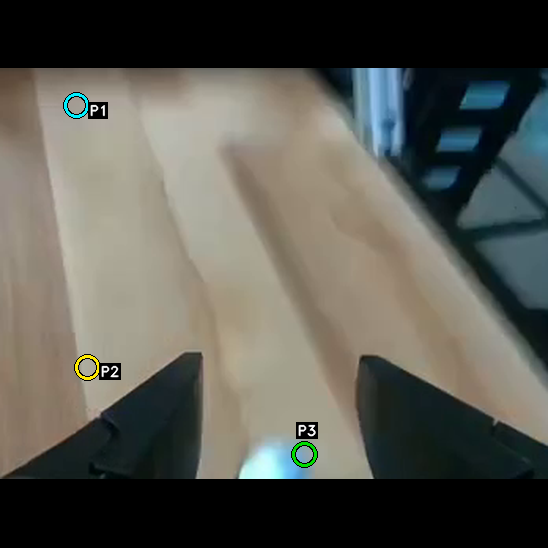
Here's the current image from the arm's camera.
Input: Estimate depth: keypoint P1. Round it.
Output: 11 in
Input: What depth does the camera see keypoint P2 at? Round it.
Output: 7 in
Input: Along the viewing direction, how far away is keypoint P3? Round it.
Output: 7 in
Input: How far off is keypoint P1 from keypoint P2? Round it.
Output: 7 in
